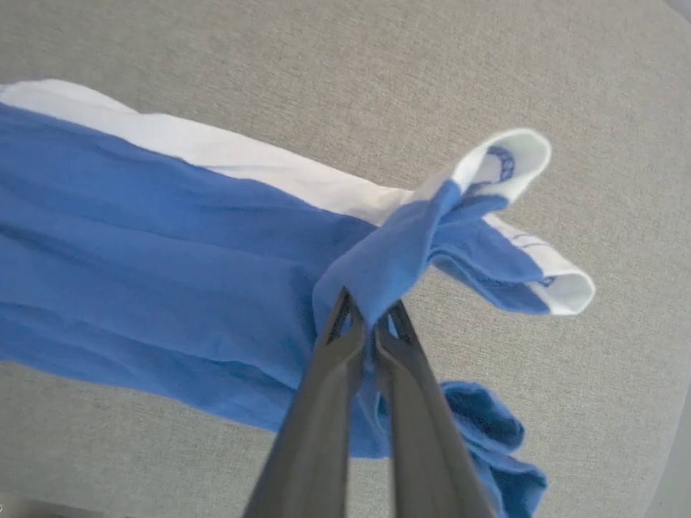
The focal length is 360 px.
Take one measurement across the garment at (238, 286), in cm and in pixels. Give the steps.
True size ≈ 14.3 cm
Endpoints: (225, 417), (253, 141)
Apparent size = √((253 − 225)² + (417 − 141)²) = 277 px
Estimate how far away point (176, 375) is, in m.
0.174
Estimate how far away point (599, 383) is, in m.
0.252
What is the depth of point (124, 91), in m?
0.179
